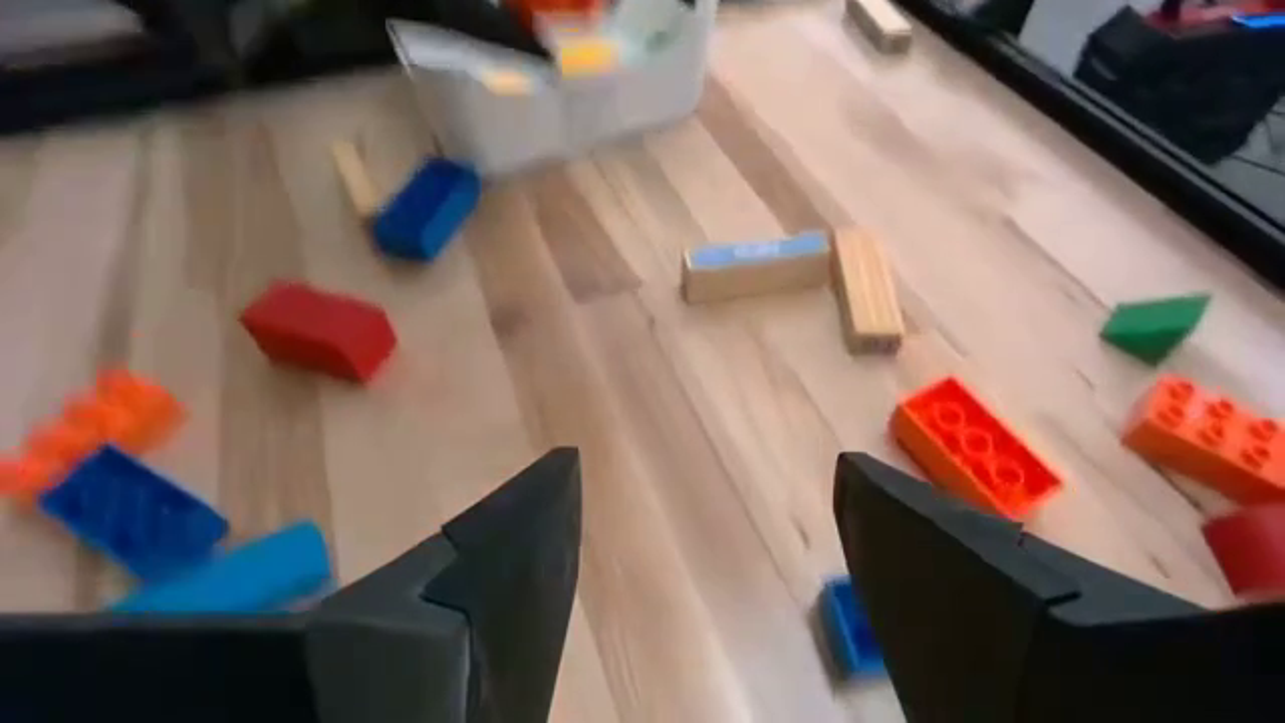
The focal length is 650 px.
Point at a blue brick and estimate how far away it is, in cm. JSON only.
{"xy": [153, 529], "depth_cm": 24.8}
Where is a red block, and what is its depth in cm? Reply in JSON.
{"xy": [324, 332], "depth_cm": 29.6}
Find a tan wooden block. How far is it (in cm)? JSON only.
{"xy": [864, 278], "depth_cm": 33.4}
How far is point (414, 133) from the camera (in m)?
0.440
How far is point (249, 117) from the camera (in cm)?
45.6
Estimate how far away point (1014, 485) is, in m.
0.259
